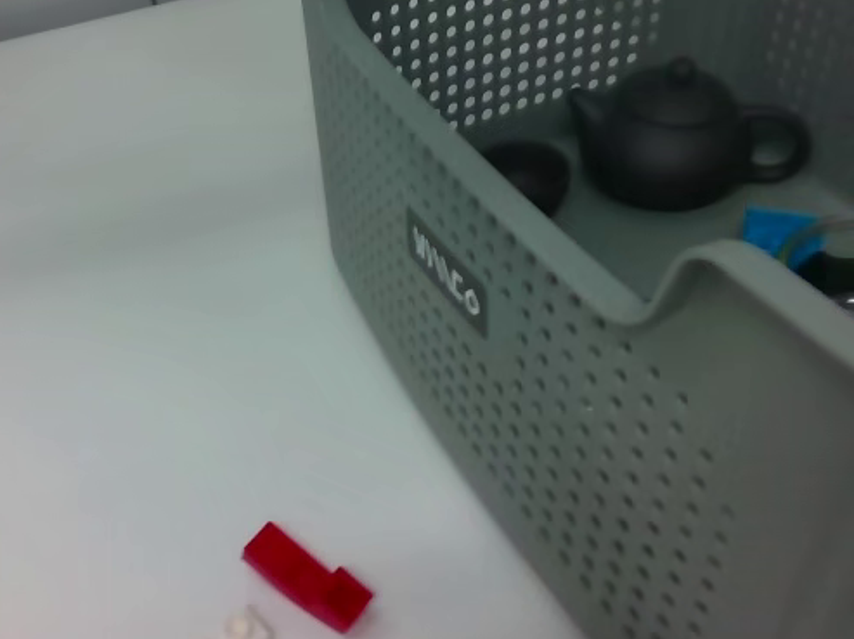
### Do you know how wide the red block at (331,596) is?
0.6 in.

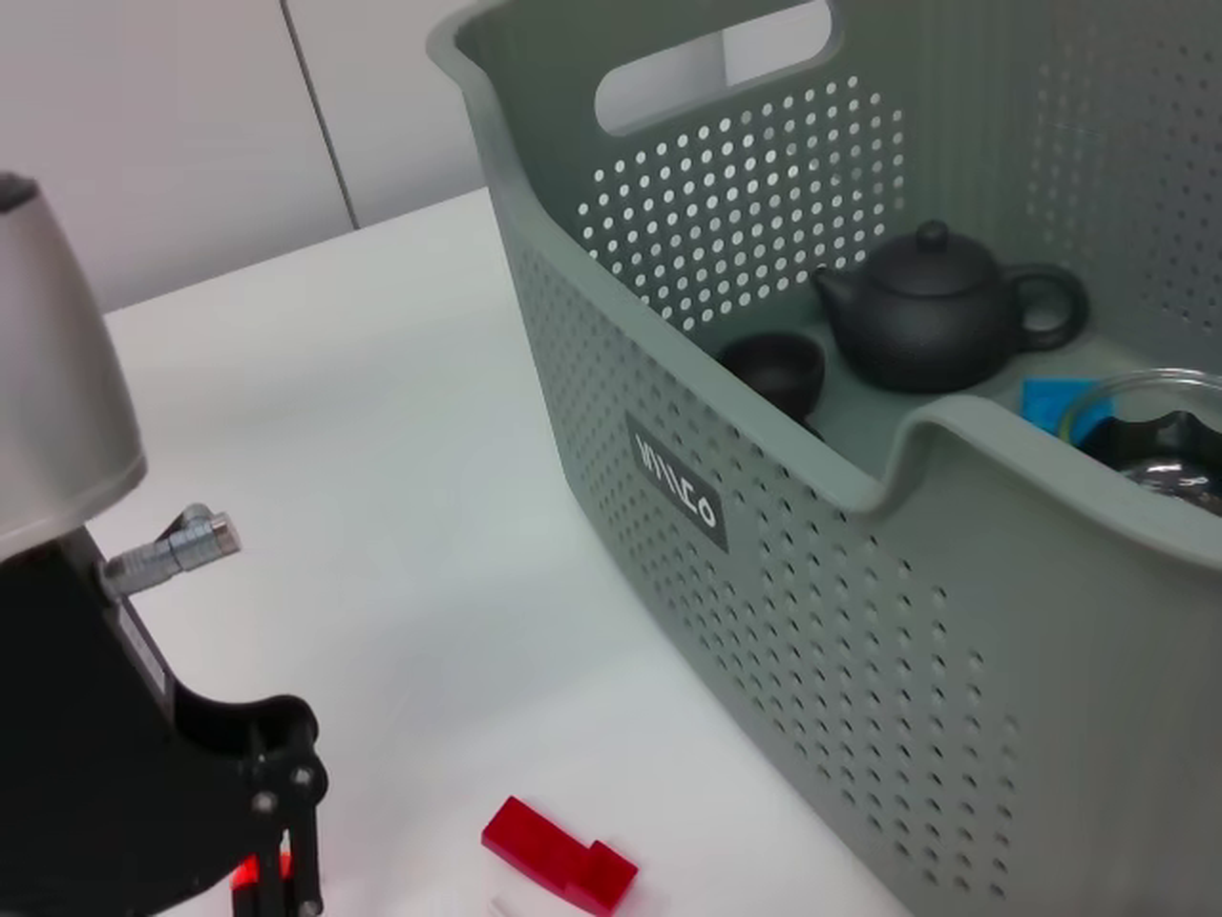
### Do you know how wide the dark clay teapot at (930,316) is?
3.6 in.

